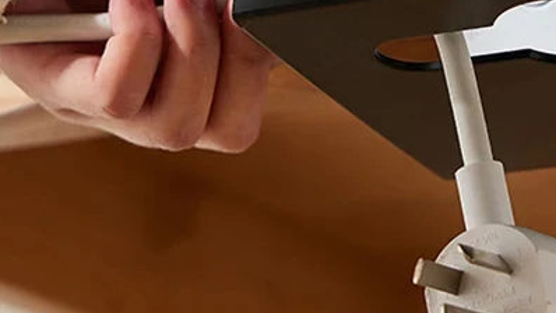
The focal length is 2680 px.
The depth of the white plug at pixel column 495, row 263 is 660 mm.
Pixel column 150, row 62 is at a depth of 696 mm.
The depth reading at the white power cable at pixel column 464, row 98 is 693 mm.
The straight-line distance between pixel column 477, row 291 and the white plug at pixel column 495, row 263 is 9 mm.
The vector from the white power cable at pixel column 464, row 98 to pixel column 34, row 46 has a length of 127 mm.
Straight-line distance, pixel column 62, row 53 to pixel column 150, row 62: 50 mm.
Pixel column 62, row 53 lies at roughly 737 mm from the camera.
